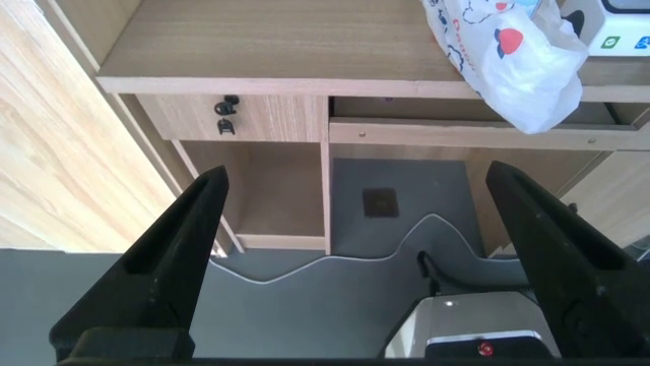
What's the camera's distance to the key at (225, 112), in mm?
Roughly 485 millimeters.
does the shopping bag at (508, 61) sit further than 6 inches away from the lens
Yes.
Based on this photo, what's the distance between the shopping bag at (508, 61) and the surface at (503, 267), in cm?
Roughly 85.7 centimeters.
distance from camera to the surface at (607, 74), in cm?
Roughly 46.2 centimeters.
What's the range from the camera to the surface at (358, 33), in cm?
Roughly 50.6 centimeters.
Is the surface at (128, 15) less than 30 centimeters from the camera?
No.
